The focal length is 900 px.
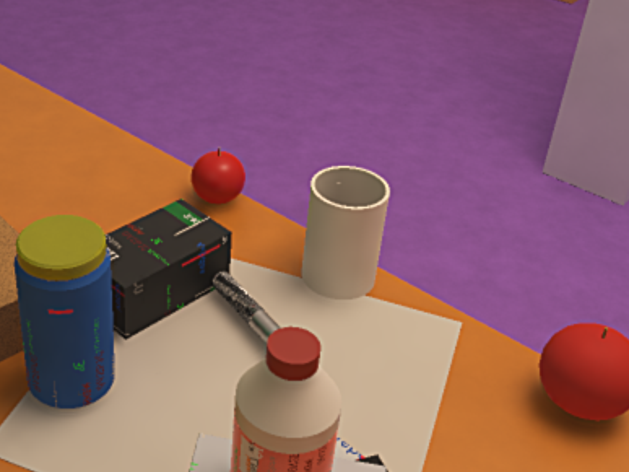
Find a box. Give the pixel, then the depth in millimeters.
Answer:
(163,264), 801 millimeters

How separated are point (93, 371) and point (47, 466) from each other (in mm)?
80

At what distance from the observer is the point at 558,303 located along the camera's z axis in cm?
189.9

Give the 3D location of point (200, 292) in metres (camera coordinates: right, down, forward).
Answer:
(-0.108, 0.054, 0.858)

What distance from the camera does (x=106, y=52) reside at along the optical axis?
2657 millimetres

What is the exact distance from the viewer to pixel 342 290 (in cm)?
87.6

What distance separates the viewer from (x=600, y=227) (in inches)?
84.12

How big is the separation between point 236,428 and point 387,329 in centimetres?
34.0

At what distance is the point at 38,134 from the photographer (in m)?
1.081

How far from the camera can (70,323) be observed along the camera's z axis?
0.673 metres

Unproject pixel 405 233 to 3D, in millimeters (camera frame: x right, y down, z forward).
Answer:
(197, -7, 2043)

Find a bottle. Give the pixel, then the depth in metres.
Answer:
[283, 438], 0.512 metres

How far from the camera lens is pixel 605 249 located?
2.066 meters

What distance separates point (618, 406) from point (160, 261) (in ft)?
1.286

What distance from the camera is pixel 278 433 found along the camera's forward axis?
51.1 centimetres

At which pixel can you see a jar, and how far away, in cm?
(65, 310), 66.5 cm
